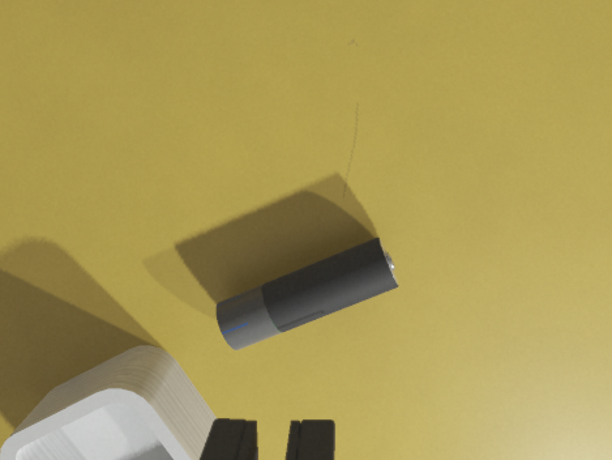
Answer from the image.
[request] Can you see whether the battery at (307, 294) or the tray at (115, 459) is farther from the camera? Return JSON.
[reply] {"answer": "tray"}
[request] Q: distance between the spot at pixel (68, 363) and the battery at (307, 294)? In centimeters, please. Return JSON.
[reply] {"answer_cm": 11.6}
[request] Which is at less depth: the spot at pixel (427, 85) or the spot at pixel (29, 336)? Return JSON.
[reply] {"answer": "spot at pixel (427, 85)"}
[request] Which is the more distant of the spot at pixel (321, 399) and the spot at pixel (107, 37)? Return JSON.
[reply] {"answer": "spot at pixel (321, 399)"}
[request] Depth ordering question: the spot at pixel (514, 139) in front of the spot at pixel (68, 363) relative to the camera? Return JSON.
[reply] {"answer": true}
